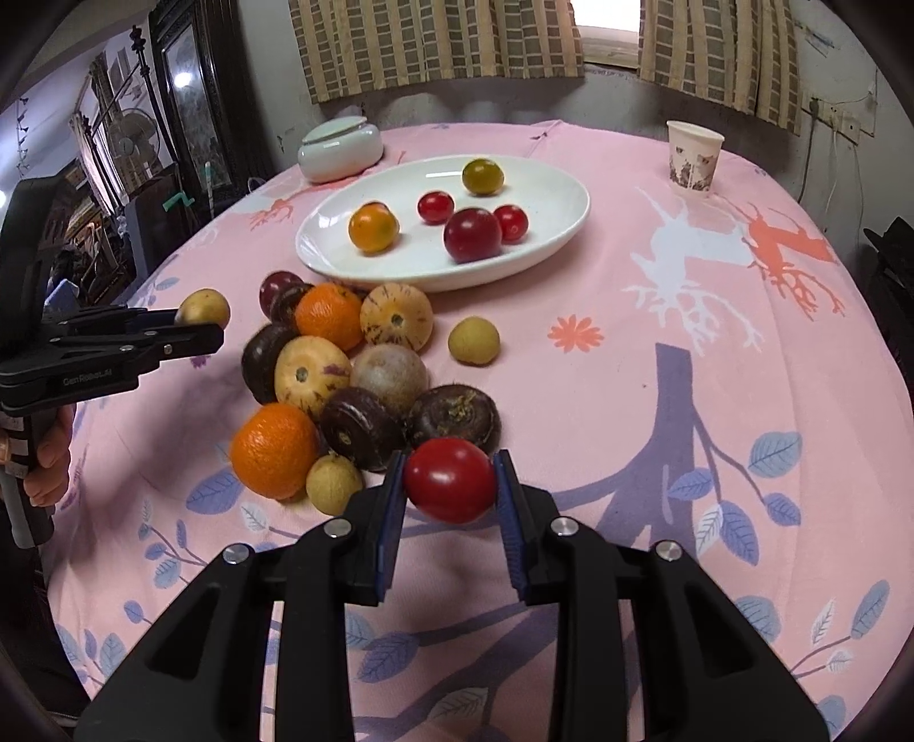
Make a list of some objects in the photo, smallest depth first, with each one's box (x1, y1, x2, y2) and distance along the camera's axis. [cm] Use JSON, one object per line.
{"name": "dark brown water chestnut", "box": [320, 387, 405, 473], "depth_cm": 14.5}
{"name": "dark brown water chestnut", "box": [407, 384, 501, 453], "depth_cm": 15.4}
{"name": "brown round fruit", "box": [350, 344, 428, 417], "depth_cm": 16.6}
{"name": "brown round fruit", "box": [274, 336, 351, 420], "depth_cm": 17.1}
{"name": "dark brown water chestnut", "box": [241, 323, 298, 405], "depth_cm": 17.7}
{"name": "dark brown water chestnut", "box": [270, 283, 314, 326], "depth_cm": 21.4}
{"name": "orange tomato", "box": [348, 201, 400, 255], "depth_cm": 25.6}
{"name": "paper cup", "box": [667, 121, 724, 191], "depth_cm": 25.6}
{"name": "white plate", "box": [296, 155, 590, 292], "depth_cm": 28.2}
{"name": "white ceramic jar", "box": [298, 116, 384, 184], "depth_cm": 41.9}

